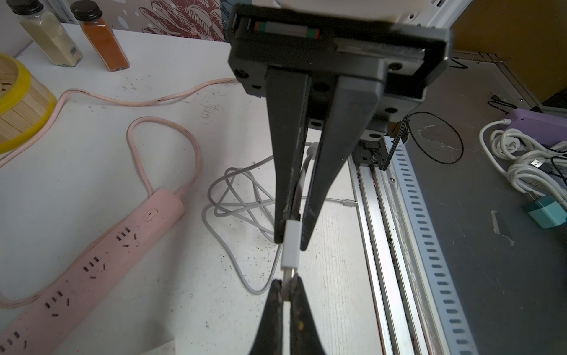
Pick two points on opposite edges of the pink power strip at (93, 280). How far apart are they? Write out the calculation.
Actual span: about 5.2 cm
Edges: (75, 262), (106, 294)
Apparent span = sqrt((106 - 75)^2 + (294 - 262)^2) = 45 px
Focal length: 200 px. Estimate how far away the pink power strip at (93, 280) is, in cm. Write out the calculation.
Distance = focal length * actual span / apparent span = 200 * 5.2 / 45 = 23.1 cm
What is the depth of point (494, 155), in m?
0.434
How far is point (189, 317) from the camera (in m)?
0.251
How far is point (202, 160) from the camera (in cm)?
35.8
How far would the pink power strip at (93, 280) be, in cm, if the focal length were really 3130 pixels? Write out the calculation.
Distance = focal length * actual span / apparent span = 3130 * 5.2 / 45 = 361.7 cm
